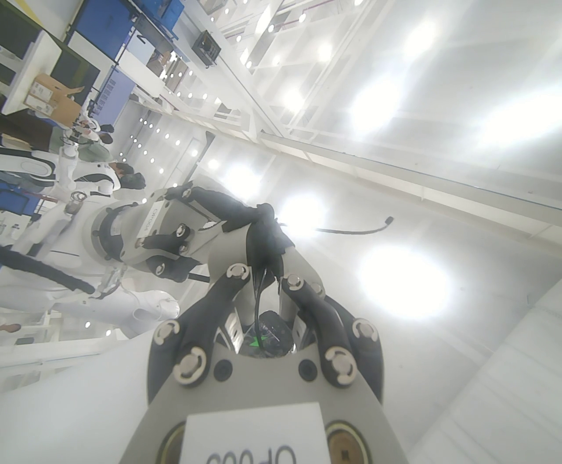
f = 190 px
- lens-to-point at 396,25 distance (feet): 14
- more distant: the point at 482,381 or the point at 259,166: point at 259,166
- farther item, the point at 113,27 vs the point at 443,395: point at 113,27
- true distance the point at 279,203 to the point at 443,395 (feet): 17
